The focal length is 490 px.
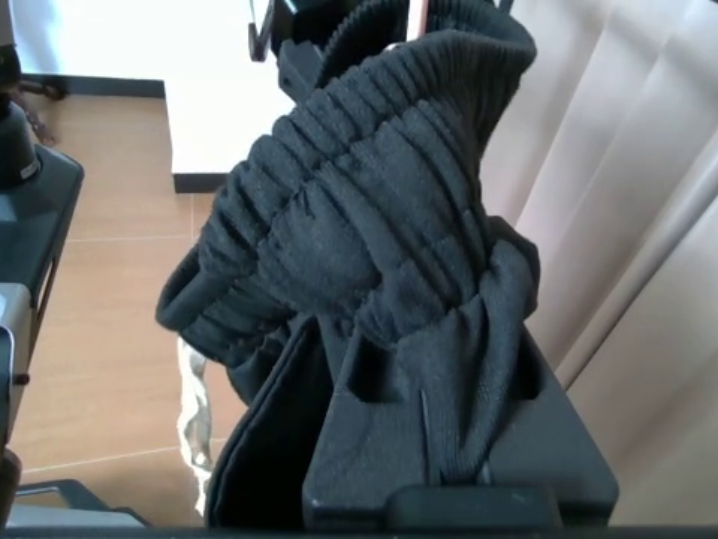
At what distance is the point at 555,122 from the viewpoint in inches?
40.16

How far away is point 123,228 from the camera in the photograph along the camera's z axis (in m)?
1.758

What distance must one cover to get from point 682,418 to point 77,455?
133.0 centimetres

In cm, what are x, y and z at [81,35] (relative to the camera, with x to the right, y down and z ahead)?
(-121.4, -102.9, 216.3)

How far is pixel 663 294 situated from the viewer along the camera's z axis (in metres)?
0.769

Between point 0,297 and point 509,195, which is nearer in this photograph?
point 0,297

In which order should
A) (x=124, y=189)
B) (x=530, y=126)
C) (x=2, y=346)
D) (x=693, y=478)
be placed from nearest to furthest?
(x=2, y=346), (x=693, y=478), (x=530, y=126), (x=124, y=189)

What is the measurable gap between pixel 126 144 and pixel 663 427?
220.8cm

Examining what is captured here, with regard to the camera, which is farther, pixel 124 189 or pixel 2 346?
pixel 124 189

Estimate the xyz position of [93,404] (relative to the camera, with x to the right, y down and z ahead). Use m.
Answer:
(-0.695, 0.356, 1.294)

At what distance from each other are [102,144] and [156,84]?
454 millimetres

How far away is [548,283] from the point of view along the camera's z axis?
1.072 meters

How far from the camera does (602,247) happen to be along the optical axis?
919mm

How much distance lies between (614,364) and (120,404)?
47.86 inches

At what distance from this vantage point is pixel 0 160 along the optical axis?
0.505 metres

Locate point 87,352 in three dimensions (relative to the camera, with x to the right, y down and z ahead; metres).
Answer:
(-0.761, 0.234, 1.388)

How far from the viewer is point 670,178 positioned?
75.0 centimetres

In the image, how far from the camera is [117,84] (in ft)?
7.663

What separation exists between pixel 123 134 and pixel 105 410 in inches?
54.42

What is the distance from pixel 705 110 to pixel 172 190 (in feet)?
5.951

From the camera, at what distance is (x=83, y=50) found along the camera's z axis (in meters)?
2.203

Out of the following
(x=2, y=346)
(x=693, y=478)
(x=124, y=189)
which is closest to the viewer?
(x=2, y=346)
